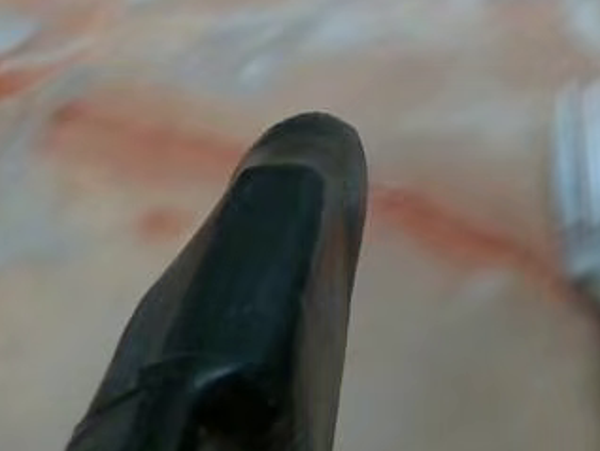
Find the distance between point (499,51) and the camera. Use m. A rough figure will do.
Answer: About 0.20 m from the camera.
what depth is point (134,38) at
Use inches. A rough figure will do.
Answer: I'd estimate 10 in.
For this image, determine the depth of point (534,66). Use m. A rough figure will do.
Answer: 0.20 m.
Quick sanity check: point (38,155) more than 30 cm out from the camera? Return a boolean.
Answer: False
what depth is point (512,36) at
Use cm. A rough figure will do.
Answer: Somewhere near 21 cm.
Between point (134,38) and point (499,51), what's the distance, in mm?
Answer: That's roughly 115 mm.
